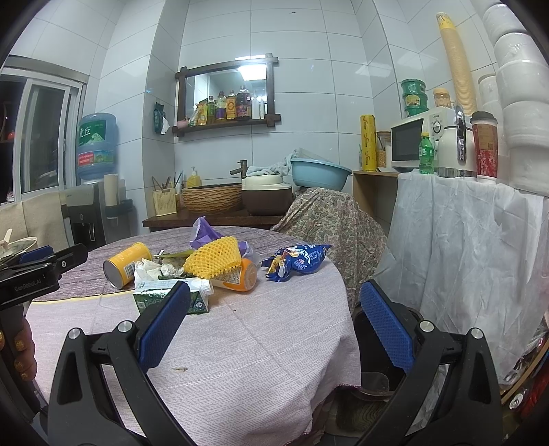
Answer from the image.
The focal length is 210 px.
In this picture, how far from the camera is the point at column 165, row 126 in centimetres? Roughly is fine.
110 centimeters
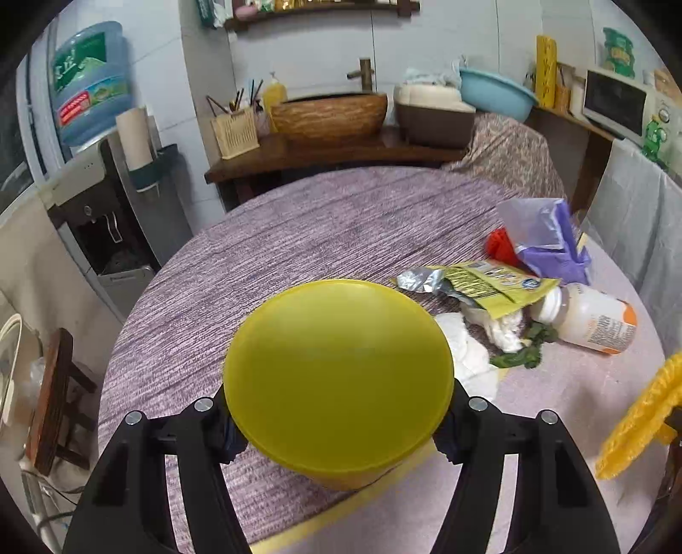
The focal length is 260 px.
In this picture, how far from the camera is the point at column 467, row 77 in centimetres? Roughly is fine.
58 centimeters
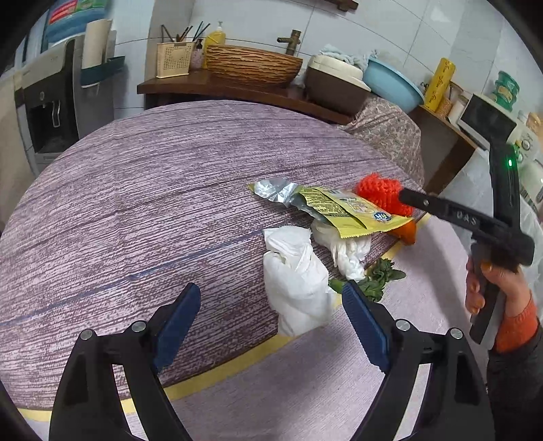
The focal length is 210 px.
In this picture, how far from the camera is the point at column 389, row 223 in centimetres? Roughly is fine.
17 centimeters
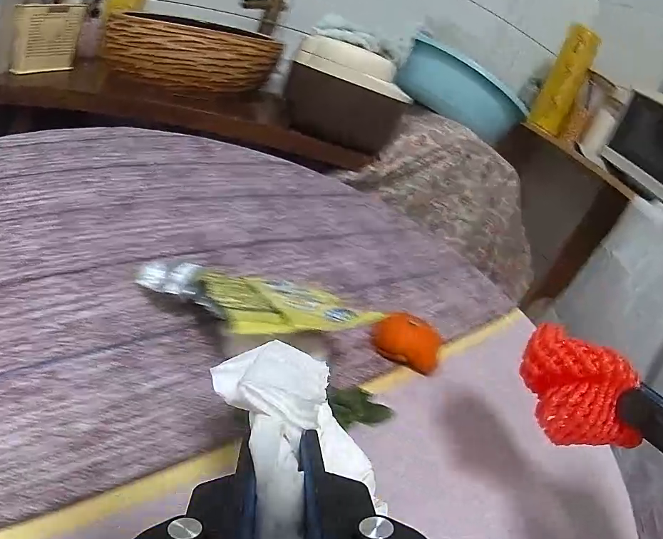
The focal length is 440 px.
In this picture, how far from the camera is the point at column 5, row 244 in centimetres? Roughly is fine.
26 centimeters
